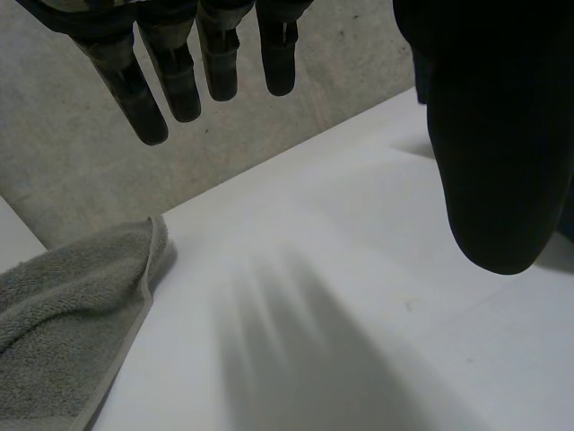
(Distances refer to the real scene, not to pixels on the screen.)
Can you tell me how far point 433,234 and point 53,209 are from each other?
64.1 cm

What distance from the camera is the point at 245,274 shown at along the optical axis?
333 mm

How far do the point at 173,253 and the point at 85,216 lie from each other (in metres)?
0.295

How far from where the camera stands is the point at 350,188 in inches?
15.95

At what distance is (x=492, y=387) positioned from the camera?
0.155 m

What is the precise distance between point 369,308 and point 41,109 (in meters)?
0.619

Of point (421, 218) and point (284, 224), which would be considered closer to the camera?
point (421, 218)

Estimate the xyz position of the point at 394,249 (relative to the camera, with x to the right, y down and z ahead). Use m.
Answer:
(0.082, 0.024, 0.272)

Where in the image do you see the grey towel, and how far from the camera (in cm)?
[63,314], 30.1 cm

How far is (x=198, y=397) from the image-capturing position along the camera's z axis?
22.2 cm

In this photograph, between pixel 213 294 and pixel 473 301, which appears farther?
pixel 213 294

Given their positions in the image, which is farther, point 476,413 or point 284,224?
point 284,224

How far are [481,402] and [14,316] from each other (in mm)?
326

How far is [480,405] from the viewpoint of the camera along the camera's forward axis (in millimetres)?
150

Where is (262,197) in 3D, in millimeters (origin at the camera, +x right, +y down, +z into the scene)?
(-36, -29, 502)

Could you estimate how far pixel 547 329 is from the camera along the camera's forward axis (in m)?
0.168

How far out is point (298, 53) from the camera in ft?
2.134

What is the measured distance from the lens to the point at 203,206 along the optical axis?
596mm
